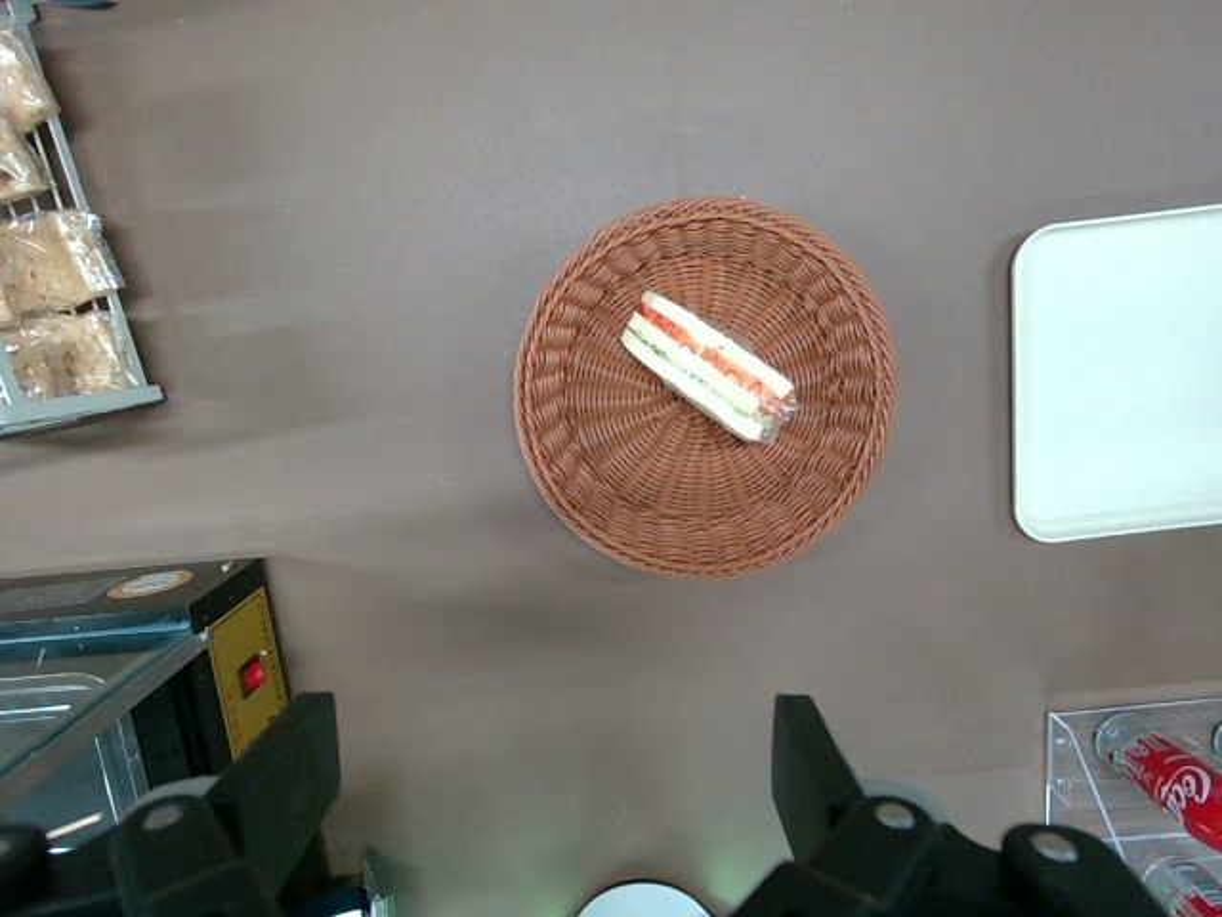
Could the gripper sweep through the whole left half of the photo and hit the part of the cream tray near (1129, 373)?
No
If both were moved onto an empty tray, which would take up more of its surface, the round reddish-brown basket near (575, 480) or the sandwich?
The round reddish-brown basket
